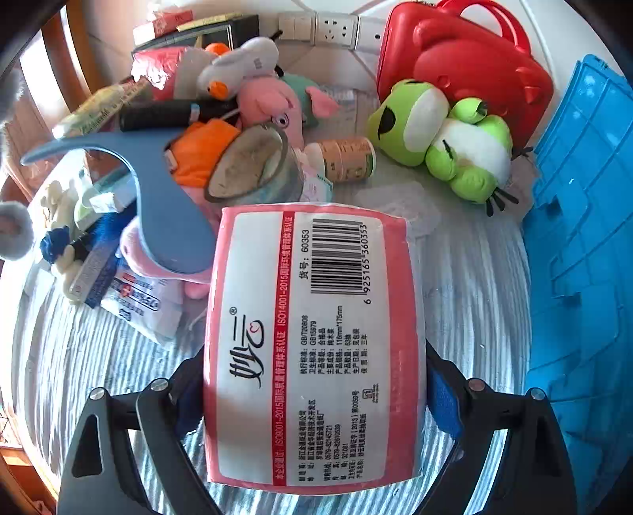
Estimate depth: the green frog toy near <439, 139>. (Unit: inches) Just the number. 10.3
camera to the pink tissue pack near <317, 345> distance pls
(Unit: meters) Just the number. 0.083
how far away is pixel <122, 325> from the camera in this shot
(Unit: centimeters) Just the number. 21.0
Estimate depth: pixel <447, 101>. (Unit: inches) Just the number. 10.4
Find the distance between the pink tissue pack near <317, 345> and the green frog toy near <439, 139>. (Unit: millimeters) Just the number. 315
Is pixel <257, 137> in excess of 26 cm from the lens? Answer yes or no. No.
